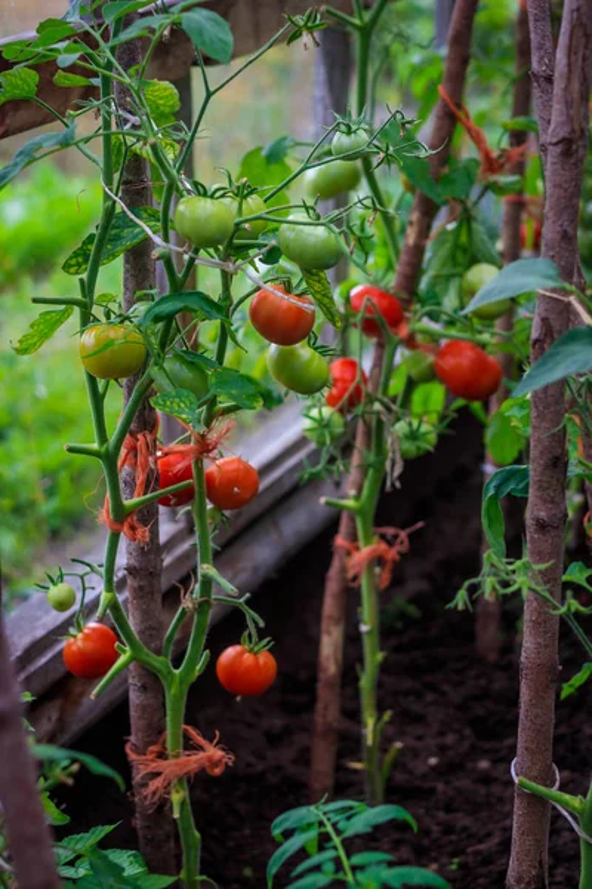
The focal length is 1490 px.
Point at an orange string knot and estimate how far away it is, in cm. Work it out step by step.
Location: (176, 765)
Opposite edges: (135, 778), (225, 748)
Apparent span = sqrt((225 - 135)^2 + (778 - 748)^2) = 95 px
Actual span ≈ 9.3 cm
Depth = focal length * actual span / apparent span = 1490 * 9.3 / 95 = 145.9 cm
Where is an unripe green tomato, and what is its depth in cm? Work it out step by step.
Location: (298, 368)
Opposite edges: (268, 351), (326, 383)
Apparent span = sqrt((326 - 268)^2 + (383 - 351)^2) = 66 px
Actual span ≈ 6.0 cm
Depth = focal length * actual span / apparent span = 1490 * 6.0 / 66 = 135.5 cm
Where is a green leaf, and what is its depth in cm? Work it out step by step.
Location: (518, 282)
Opposite edges: (462, 313), (557, 268)
Apparent span = sqrt((557 - 462)^2 + (313 - 268)^2) = 105 px
Actual span ≈ 7.9 cm
Depth = focal length * actual span / apparent span = 1490 * 7.9 / 105 = 112.1 cm
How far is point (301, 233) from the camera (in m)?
1.244
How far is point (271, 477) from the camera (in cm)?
214.1
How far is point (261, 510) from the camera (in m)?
2.112
